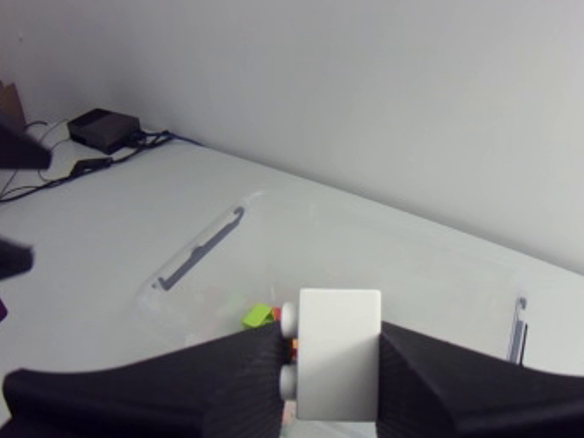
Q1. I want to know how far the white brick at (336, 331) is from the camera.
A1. Approximately 9 centimeters.

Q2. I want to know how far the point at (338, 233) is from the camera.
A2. Approximately 37 centimeters.

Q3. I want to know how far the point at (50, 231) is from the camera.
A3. Approximately 66 centimeters.

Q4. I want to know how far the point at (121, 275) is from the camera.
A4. Approximately 56 centimeters.

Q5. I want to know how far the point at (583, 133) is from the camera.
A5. Approximately 42 centimeters.

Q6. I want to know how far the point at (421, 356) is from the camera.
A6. Approximately 6 centimeters.

